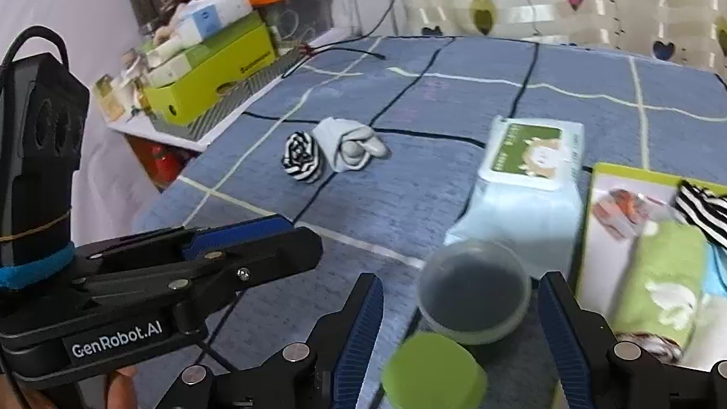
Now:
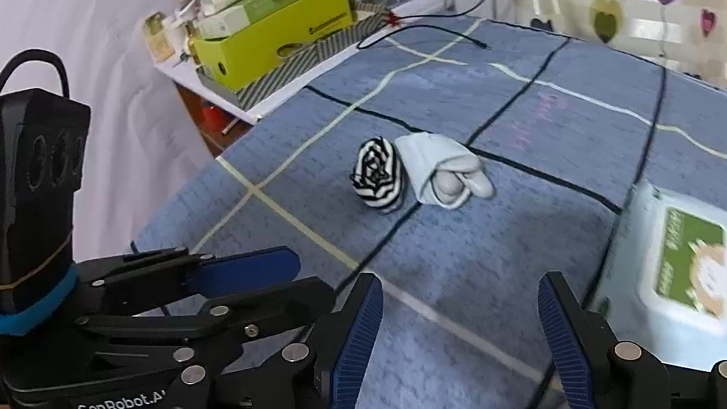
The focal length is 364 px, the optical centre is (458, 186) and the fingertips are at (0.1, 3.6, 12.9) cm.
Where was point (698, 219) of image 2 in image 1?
[536, 126]
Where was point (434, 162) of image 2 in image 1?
[339, 136]
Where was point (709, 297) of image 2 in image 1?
[540, 167]
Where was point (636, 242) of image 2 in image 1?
[484, 150]
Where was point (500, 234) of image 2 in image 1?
[395, 179]
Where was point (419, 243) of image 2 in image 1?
[336, 197]
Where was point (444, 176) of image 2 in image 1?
[347, 144]
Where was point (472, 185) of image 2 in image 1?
[370, 148]
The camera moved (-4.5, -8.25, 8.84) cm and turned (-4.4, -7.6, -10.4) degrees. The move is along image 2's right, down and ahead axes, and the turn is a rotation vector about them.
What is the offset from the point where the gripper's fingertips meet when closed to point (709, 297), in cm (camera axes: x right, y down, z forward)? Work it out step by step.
In image 1: (540, 167)
Lens distortion: too large to triangulate
Estimated depth ≈ 16.4 cm
Right of the camera ≈ 14.3 cm
Down from the camera ≈ 6.3 cm
Offset = (right, down, depth) - fingertips = (14.3, 6.3, 16.4) - (0.1, 3.6, 12.9) = (14.2, 2.7, 3.5) cm
Is that point where the fingertips would close? no
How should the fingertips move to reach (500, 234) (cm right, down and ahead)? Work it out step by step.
In image 1: (395, 179)
Lens distortion: small
With the camera's turn undone = (395, 179) rotated by (4.4, 7.6, 10.4) degrees = (448, 144)
Shift in y = 144 - 234 = -90 px
Pixels from centre = 144 - 186 = -42 px
Depth = (focal length · move down - pixels from centre · move ahead) / shift = (364 · (-8.25) - (-42) · 8.84) / (-90) = (-3003 - (-371.28)) / (-90) = -2631.72 / (-90) = 29.2 cm
Right of the camera = (x - centre x) · depth / focal length = (500 - 458) · 29.2 / 364 = 3.4 cm
Down from the camera = (y - centre y) · depth / focal length = (234 - 186) · 29.2 / 364 = 3.9 cm
Offset = (right, down, depth) - fingertips = (3.4, 3.9, 29.2) - (0.1, 3.6, 12.9) = (3.3, 0.3, 16.3) cm
Is that point where the fingertips would close? no
